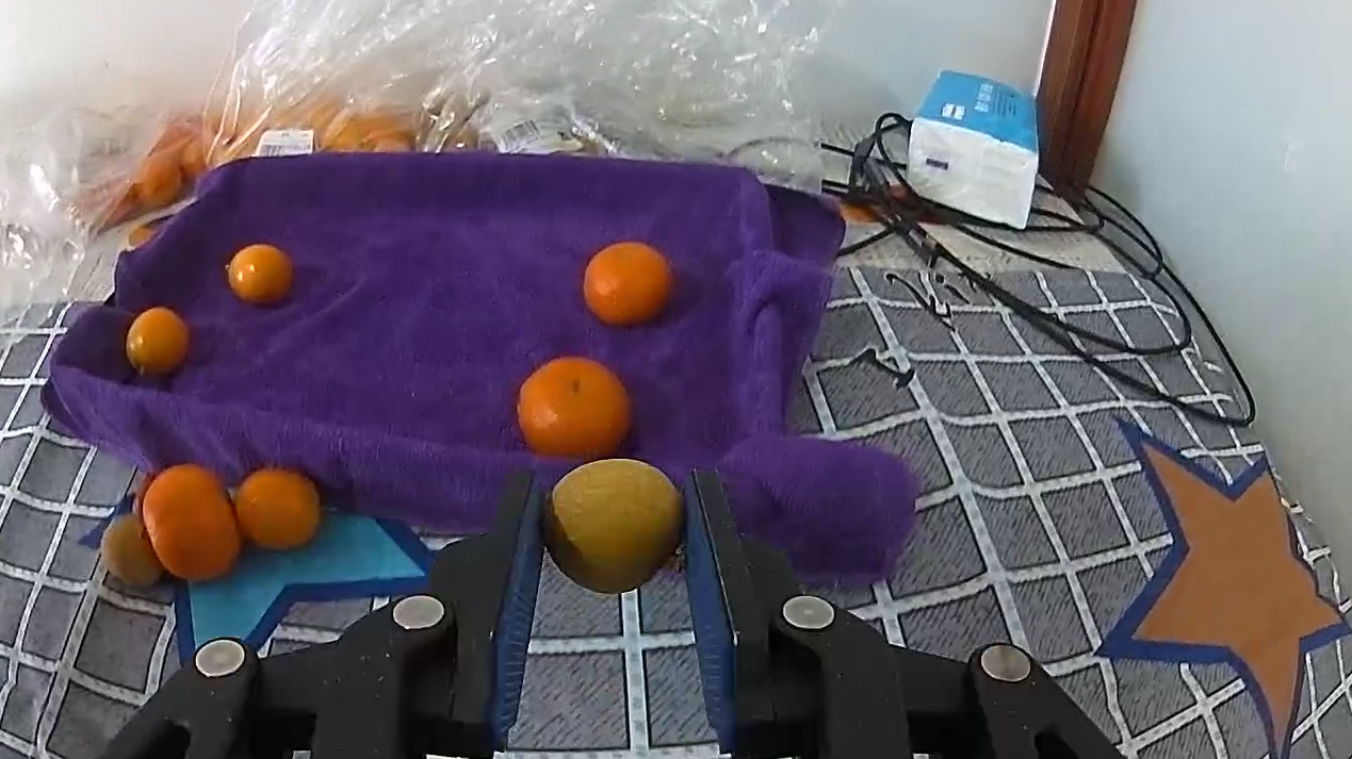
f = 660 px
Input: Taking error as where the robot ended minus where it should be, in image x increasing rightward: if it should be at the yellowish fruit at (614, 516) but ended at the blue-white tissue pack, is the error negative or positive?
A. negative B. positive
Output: B
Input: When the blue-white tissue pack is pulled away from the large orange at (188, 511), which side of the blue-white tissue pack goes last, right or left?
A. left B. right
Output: A
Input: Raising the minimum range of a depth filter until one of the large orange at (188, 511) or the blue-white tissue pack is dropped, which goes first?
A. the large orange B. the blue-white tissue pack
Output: A
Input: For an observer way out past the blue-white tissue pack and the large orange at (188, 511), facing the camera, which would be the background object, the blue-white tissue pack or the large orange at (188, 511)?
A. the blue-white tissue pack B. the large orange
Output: B
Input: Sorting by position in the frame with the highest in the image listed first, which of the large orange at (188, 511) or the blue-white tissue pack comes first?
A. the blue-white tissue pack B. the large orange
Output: A
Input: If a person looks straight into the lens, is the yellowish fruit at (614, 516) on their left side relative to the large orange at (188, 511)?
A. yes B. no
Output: A
